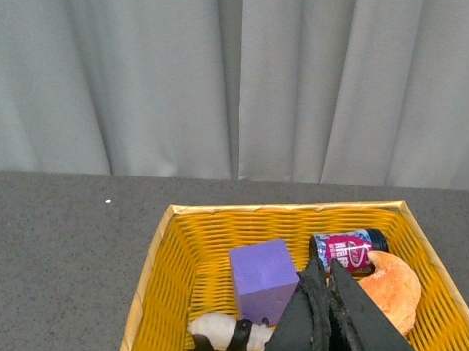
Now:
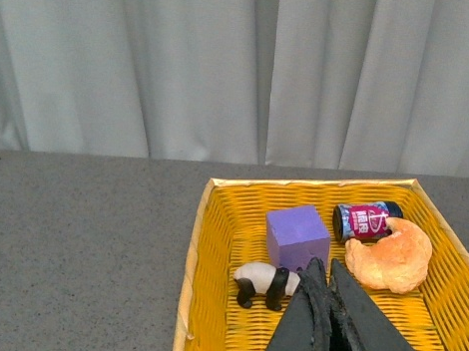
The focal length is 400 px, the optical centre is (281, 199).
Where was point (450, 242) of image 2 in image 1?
[442, 282]
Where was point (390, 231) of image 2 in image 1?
[373, 268]
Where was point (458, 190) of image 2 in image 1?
[452, 206]
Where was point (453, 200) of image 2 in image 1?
[447, 219]
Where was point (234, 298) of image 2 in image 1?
out of view
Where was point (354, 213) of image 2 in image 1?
[332, 246]
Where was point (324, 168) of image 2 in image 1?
[305, 182]
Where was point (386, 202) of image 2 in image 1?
[369, 231]
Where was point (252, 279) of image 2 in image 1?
[209, 336]
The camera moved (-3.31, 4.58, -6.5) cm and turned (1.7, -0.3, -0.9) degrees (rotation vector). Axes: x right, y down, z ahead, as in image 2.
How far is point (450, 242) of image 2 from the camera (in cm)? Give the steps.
In image 1: (442, 282)
Lens distortion: small
Without the rotation = (442, 282) rotated by (-1.7, 0.3, 0.9) degrees = (444, 297)
Parallax in y = 297 - 242 = 55 px
Pixels from centre = 297 - 199 = 98 px
Depth = (focal length × move down - pixels from centre × move ahead) / parallax = (400 × 4.58 - 98 × (-6.5)) / 55 = (1832 - (-637)) / 55 = 2469 / 55 = 44.9 cm
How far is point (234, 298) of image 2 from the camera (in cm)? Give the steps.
In image 1: out of view, so can't triangulate
Depth ≈ 42.8 cm
